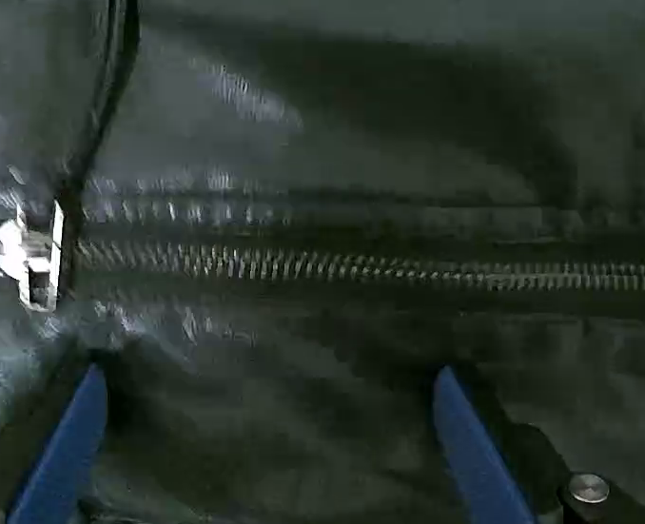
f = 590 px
<question>What is the depth value of the spot at 339,326 (cm)? Leave out the unit.</question>
<answer>11.7</answer>
<question>Does the spot at 192,213 lie beyond 20 cm of the camera? (yes/no)</question>
<answer>No</answer>
<question>In this photo, does the spot at 67,173 lie less than 5 cm from the point the shot was taken from? (yes/no)</question>
<answer>No</answer>
<question>what is distance of the spot at 400,383 to the camera
[cm] Leave out the unit.</question>
<answer>11.7</answer>
